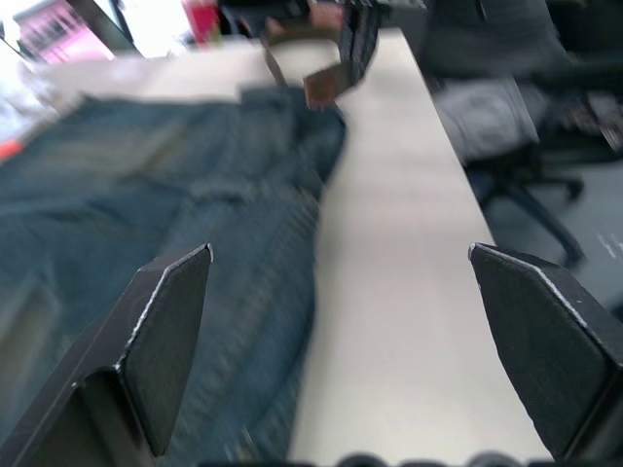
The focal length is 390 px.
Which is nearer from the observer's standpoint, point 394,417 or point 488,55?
point 394,417

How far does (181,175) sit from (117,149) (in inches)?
4.52

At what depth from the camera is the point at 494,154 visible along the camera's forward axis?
87.1 centimetres

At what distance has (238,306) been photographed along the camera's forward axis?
0.753 ft

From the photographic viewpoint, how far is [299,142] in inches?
13.88

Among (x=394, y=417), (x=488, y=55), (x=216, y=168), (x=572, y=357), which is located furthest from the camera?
(x=488, y=55)

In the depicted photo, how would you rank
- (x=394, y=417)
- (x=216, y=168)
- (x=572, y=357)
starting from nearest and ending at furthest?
(x=572, y=357) → (x=394, y=417) → (x=216, y=168)

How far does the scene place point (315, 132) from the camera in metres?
0.370

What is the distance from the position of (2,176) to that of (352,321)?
40.5 cm

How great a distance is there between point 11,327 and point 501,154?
0.922 m

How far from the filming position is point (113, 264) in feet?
0.941

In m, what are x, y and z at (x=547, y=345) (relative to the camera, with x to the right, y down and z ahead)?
(0.044, 0.022, 0.071)

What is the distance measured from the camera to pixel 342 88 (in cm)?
35.3

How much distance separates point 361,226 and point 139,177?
0.221m

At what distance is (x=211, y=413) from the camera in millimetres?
192

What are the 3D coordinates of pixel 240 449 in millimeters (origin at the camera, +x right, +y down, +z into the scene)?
(-34, 104, 180)

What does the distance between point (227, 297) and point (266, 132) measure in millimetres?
190

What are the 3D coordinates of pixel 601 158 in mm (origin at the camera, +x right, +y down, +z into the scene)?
(661, -166, 876)

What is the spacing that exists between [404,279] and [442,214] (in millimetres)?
74

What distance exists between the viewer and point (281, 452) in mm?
184

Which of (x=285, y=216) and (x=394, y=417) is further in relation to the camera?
(x=285, y=216)

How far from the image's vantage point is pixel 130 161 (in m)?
0.396

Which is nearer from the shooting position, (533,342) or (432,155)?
(533,342)
